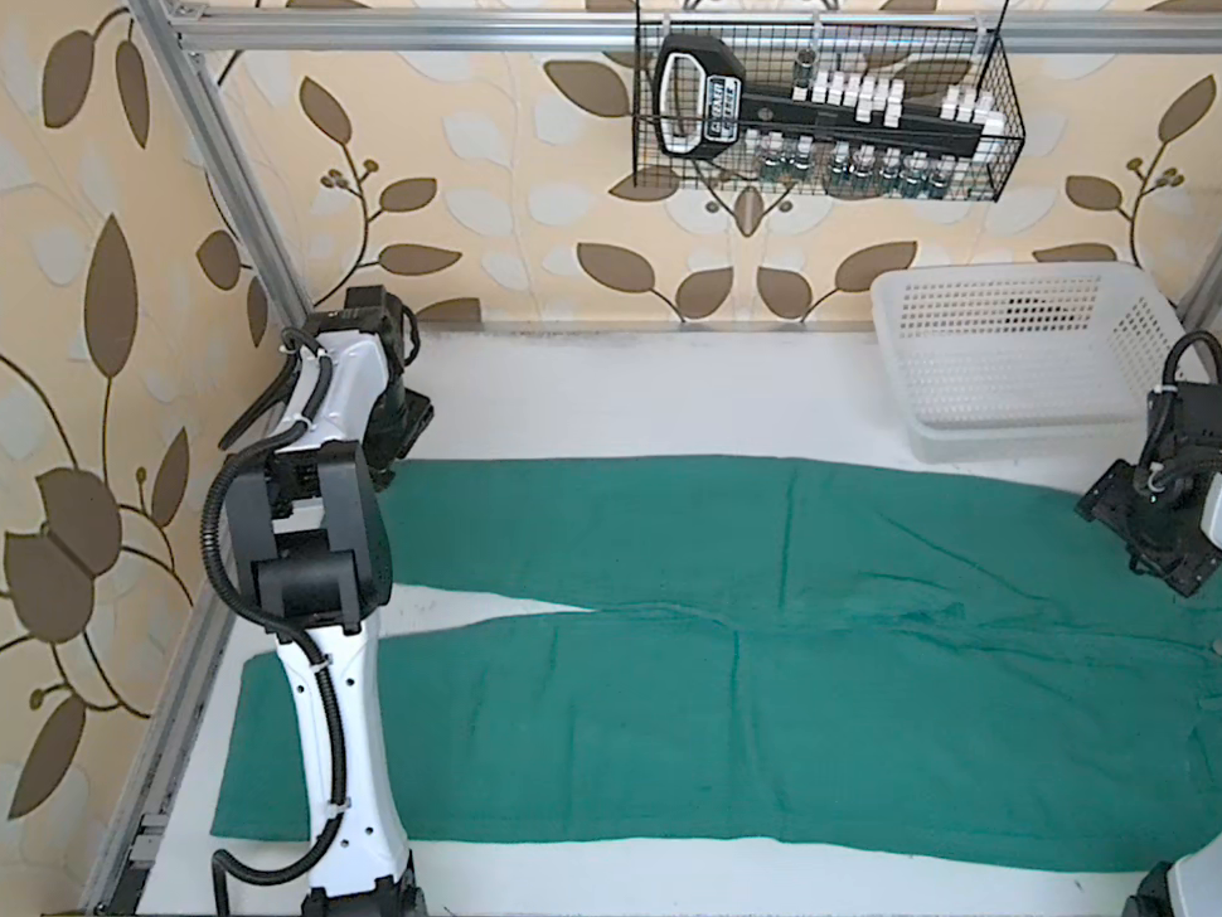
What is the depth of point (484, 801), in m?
0.853
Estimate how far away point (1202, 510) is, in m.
0.682
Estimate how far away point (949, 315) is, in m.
1.179
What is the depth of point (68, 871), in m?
0.822
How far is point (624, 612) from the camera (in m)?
0.967
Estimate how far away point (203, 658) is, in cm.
98.2
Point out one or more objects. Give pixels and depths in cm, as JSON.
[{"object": "black handheld tool in basket", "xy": [704, 100], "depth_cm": 86.1}, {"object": "aluminium frame back bar", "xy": [586, 30], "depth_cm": 91.9}]
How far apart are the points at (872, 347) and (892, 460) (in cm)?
13.6
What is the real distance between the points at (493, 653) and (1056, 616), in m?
0.578
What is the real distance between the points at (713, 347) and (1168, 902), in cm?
78.3
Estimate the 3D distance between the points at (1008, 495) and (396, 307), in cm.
70.0
